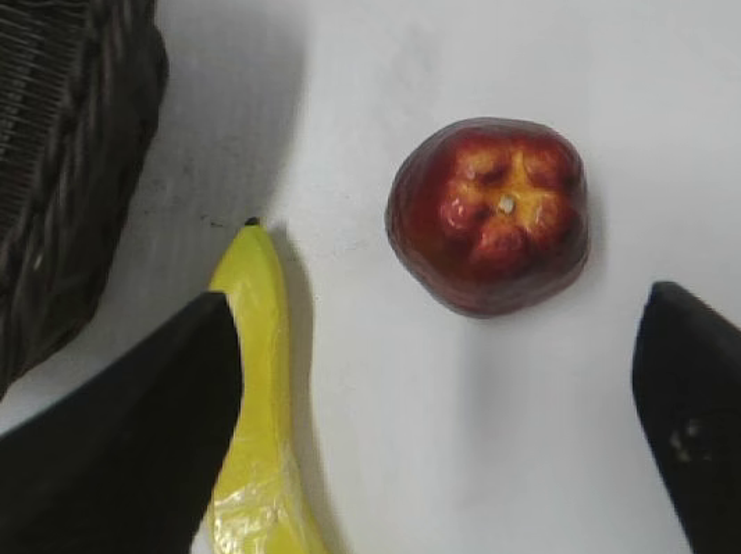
Input: Does nudging the banana at 263,410 on its left side, as the camera sees it, move it closer or farther, relative to the apple at 488,215?
Output: Closer
Input: If the apple at 488,215 slides left in the image, does the sideways gap between it and the banana at 263,410 get smaller?
Output: Yes
